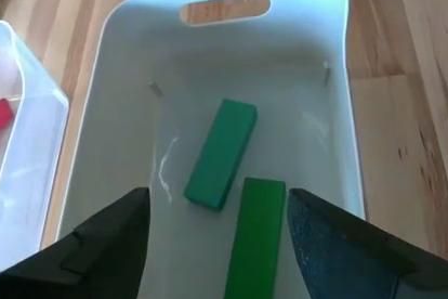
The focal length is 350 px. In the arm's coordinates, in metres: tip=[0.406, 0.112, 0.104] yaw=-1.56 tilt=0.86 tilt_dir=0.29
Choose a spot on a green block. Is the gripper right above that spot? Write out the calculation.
Green block: pixel (249, 288)
Where the gripper would land: (267, 257)
Offset right in the picture: about -0.011 m
Offset up in the picture: about -0.016 m
Picture right, in the arm's axes = (cos(yaw), sin(yaw)) = (cos(-1.56), sin(-1.56)) = (0.011, -1.000)
Picture up, in the arm's axes = (-sin(yaw), cos(yaw)) = (1.000, 0.011)
Move = offset right * picture right + offset up * picture up = -0.011 * (0.011, -1.000) + (-0.016) * (1.000, 0.011) = (-0.016, 0.011) m
New position = tip + move = (0.406, 0.112) + (-0.016, 0.011) = (0.390, 0.123) m
Distance to move = sqrt((-0.016)^2 + 0.011^2) = 0.019 m
Lined up (within 0.02 m)? 0.019 < 0.02, so yes
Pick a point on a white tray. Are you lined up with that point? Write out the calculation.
White tray: pixel (263, 61)
Where the gripper would land: (267, 257)
Offset right in the picture: about 0.010 m
Offset up in the picture: about 0.138 m
Picture right, in the arm's axes = (cos(yaw), sin(yaw)) = (cos(-1.56), sin(-1.56)) = (0.011, -1.000)
Picture up, in the arm's axes = (-sin(yaw), cos(yaw)) = (1.000, 0.011)
Move = offset right * picture right + offset up * picture up = 0.010 * (0.011, -1.000) + 0.138 * (1.000, 0.011) = (0.138, -0.008) m
New position = tip + move = (0.406, 0.112) + (0.138, -0.008) = (0.544, 0.104) m
Distance to move = sqrt(0.138^2 + (-0.008)^2) = 0.138 m
Lined up (within 0.02 m)? 0.138 >= 0.02, so no
